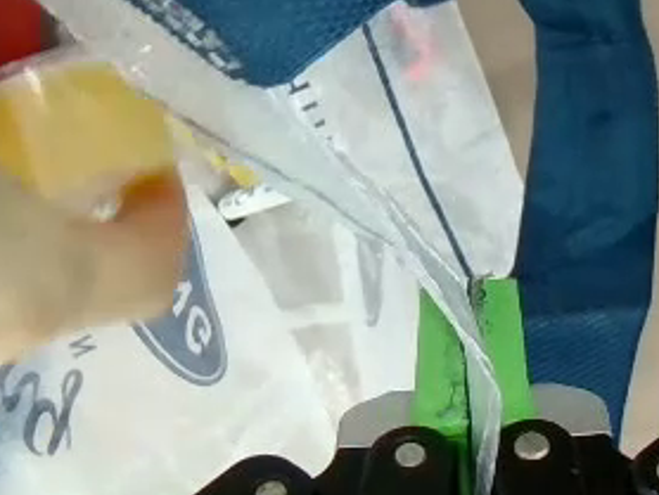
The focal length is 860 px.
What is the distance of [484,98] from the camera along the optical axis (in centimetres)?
32.7

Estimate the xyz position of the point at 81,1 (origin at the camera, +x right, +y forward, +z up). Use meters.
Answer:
(-0.037, 0.122, 0.036)

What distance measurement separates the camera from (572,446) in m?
0.105

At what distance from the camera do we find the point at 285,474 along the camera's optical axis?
0.109m

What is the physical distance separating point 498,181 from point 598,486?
0.781 ft

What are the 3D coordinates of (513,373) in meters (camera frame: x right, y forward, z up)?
(0.027, 0.124, -0.019)

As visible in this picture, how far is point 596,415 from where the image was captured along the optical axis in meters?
0.118

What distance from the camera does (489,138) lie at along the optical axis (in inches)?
12.91

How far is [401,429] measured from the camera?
0.114 m

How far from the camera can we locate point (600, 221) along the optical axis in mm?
162

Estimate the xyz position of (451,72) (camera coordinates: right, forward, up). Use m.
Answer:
(0.046, 0.318, 0.066)

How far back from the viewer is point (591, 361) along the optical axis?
0.532 ft

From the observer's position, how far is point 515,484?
3.95 inches
